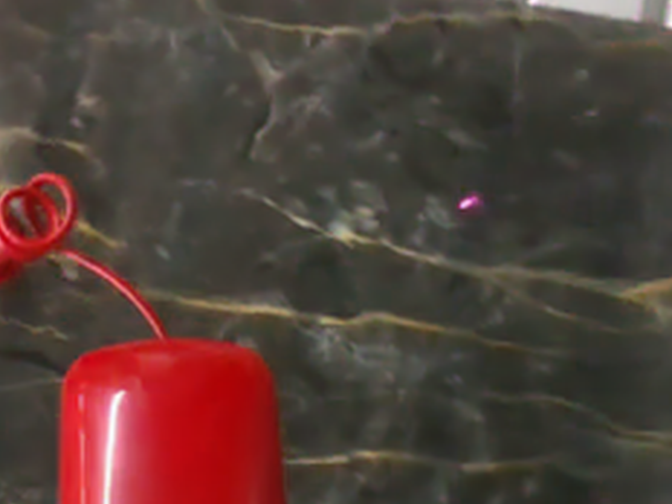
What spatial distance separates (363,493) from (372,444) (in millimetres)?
14

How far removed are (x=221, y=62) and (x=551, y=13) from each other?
0.097 meters

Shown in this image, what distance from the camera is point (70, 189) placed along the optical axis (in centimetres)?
36.5

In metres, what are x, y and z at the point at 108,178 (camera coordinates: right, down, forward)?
(-0.065, -0.021, 0.374)

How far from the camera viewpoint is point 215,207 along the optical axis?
37.6 cm

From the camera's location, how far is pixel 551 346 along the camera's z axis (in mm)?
383

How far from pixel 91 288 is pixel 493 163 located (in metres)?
0.122

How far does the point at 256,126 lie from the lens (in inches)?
14.94

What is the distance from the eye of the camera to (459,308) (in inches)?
15.01

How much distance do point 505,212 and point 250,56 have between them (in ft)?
0.283

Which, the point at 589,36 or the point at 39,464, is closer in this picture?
the point at 39,464

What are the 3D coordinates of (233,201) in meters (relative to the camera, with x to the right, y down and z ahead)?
(-0.030, -0.015, 0.377)

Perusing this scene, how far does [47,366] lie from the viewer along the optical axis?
14.46 inches

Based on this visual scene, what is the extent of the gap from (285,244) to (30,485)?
0.330 feet

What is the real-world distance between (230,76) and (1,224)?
0.080 metres

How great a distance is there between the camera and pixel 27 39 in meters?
0.375

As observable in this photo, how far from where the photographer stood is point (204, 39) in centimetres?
38.0

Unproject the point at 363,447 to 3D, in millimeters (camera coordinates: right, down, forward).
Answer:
(8, 56, 375)

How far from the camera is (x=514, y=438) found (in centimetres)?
38.0
